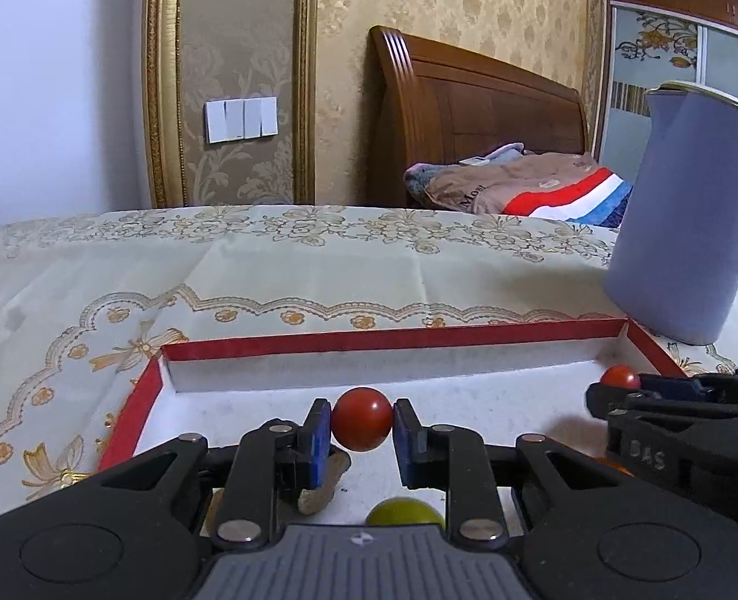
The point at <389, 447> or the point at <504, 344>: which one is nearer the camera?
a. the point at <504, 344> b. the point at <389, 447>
b. the point at <389, 447>

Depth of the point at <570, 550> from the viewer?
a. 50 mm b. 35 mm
a. 50 mm

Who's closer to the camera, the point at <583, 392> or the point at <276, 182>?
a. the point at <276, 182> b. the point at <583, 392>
b. the point at <583, 392>

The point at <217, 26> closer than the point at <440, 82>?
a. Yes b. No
a. Yes

